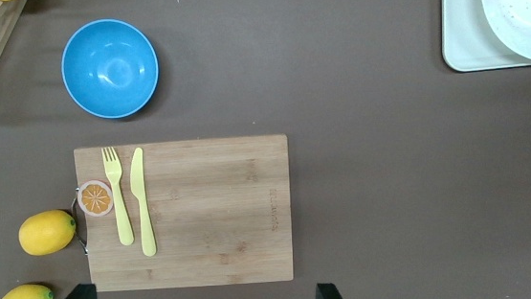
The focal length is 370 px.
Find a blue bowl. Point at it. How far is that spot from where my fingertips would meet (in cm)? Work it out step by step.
Where the fingertips would meet: pixel (207, 292), depth: about 16.4 cm
Blue bowl: pixel (109, 61), depth: about 55.3 cm
Forward = object depth - fingertip depth = 55.3 - 16.4 = 38.9 cm
Right of the fingertips: about -17.1 cm
Down from the fingertips: about -19.7 cm
Total distance = sqrt(forward^2 + right^2 + down^2) = sqrt(38.9^2 + (-17.1)^2 + (-19.7)^2) = 46.8 cm
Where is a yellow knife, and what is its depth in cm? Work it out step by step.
Location: (137, 176)
Edge pixels: (134, 152), (149, 255)
Apparent size = sqrt((149 - 134)^2 + (255 - 152)^2) = 104 px
True size: about 16.7 cm
Distance = focal length * true size / apparent size = 370 * 16.7 / 104 = 59.4 cm
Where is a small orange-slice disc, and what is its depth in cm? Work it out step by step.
Location: (95, 197)
Edge pixels: (95, 180), (95, 216)
Apparent size = 216 - 180 = 36 px
True size: about 5.6 cm
Distance = focal length * true size / apparent size = 370 * 5.6 / 36 = 57.6 cm
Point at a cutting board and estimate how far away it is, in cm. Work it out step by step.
Location: (218, 193)
Edge pixels: (85, 219), (289, 207)
Apparent size = sqrt((289 - 85)^2 + (219 - 207)^2) = 204 px
True size: about 32.4 cm
Distance = focal length * true size / apparent size = 370 * 32.4 / 204 = 58.8 cm
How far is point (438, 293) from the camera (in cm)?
61.5
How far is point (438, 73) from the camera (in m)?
0.565
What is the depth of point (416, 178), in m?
0.588
